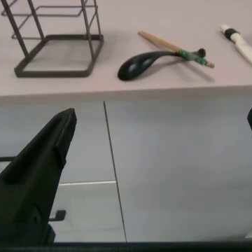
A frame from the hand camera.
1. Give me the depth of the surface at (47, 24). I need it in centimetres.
56.8
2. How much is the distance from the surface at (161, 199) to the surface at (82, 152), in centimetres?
23.3
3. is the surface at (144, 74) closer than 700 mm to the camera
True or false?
true
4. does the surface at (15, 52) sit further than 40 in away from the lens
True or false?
false
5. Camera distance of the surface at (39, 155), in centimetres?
9.9
